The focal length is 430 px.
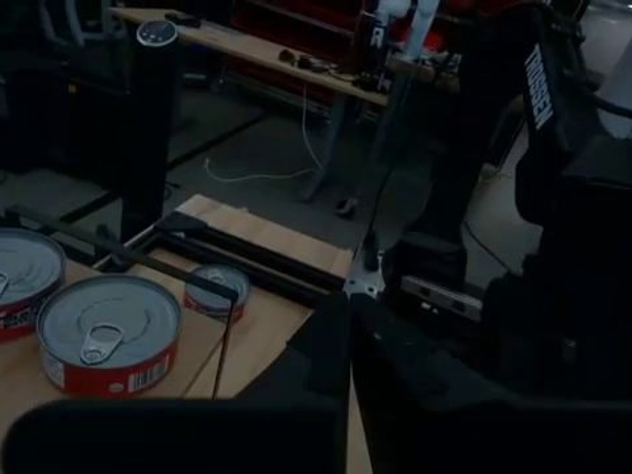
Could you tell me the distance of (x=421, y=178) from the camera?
3292 mm

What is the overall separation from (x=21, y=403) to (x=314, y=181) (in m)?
2.735

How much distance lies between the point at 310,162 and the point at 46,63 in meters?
1.807

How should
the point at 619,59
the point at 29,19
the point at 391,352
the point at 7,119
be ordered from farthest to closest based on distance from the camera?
the point at 619,59
the point at 29,19
the point at 7,119
the point at 391,352

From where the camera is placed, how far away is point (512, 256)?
2.971 metres

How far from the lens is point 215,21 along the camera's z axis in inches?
137.69

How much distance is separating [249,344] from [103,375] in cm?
28.8

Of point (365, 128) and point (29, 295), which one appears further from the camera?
point (365, 128)

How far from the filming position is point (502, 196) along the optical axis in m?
3.966

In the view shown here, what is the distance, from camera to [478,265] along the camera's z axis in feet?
9.040

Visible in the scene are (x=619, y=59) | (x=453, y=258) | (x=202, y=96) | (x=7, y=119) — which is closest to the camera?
(x=453, y=258)

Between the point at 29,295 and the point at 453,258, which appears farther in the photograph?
the point at 29,295

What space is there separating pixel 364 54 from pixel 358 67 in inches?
3.31

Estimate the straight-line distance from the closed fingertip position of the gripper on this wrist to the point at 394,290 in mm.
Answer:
140

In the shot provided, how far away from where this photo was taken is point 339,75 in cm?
264.1

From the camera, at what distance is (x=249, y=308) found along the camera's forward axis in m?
0.578

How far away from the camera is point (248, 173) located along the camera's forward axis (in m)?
2.921

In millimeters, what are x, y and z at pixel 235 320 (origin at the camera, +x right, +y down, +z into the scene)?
(-104, 107, 545)

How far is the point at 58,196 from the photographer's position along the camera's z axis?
6.981 ft

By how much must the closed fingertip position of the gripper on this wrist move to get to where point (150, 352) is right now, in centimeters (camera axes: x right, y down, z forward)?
(-11.2, 5.1, 15.2)

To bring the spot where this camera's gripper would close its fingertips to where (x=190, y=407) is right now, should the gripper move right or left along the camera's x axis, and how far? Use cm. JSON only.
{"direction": "left", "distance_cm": 2.0}

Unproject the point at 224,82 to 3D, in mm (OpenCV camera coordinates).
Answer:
(-898, -1516, 4178)

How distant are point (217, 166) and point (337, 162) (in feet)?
3.391

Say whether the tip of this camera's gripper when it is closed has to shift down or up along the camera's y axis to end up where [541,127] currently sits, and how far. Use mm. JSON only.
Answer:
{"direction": "up", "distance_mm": 105}

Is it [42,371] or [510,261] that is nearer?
[42,371]

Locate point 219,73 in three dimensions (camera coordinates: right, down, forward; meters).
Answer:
(-0.947, -1.603, 4.166)

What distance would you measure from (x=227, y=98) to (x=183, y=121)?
934 mm
